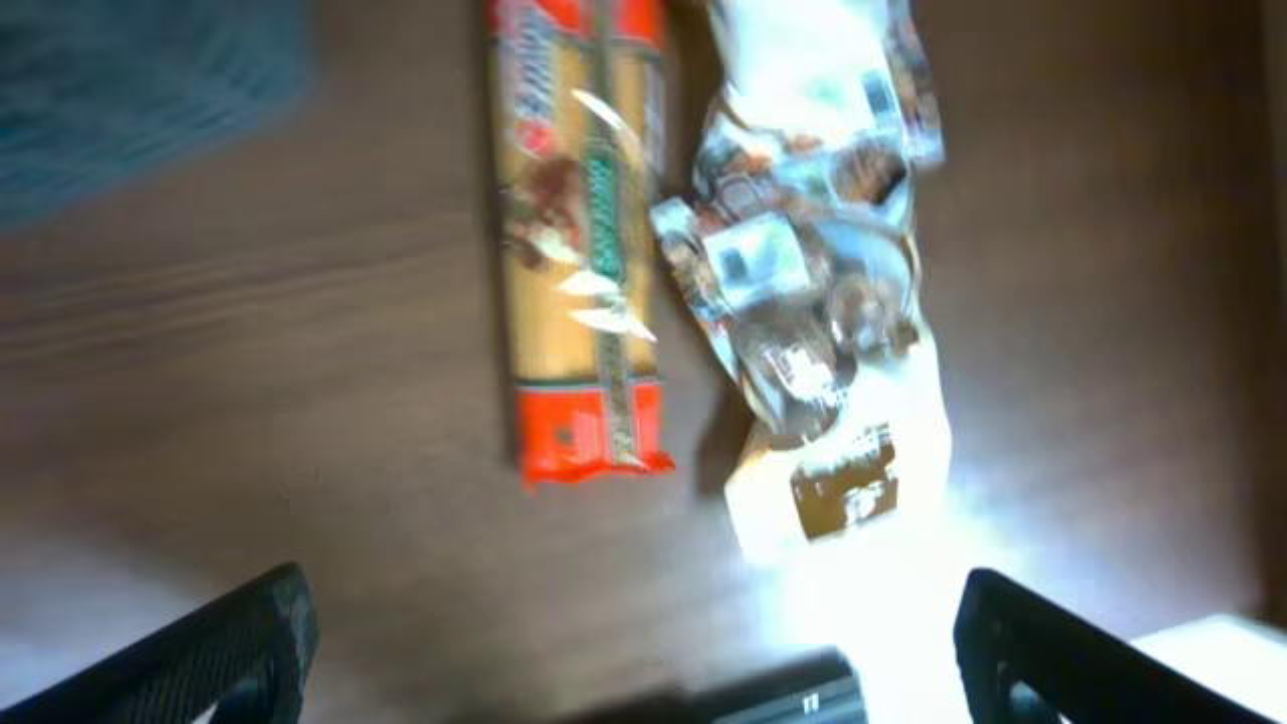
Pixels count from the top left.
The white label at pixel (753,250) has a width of 1.9 inches.
